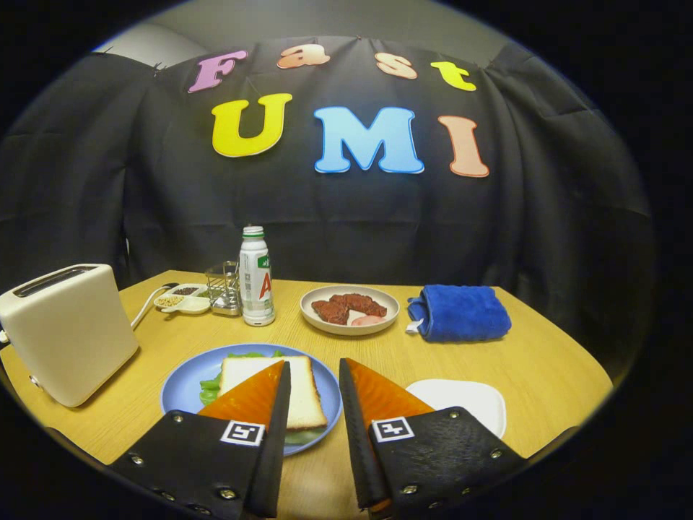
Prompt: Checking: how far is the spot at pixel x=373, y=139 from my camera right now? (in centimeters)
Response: 68.4 cm, roughly.

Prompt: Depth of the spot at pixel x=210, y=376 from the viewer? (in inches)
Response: 9.2 in, roughly.

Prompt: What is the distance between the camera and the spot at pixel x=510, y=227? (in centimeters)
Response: It's 74.0 cm away.

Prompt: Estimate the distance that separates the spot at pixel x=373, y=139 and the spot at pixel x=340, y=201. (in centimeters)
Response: It's about 27.4 cm.

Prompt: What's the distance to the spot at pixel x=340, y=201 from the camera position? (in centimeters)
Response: About 72.7 cm.

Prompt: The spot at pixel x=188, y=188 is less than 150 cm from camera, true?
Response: Yes.

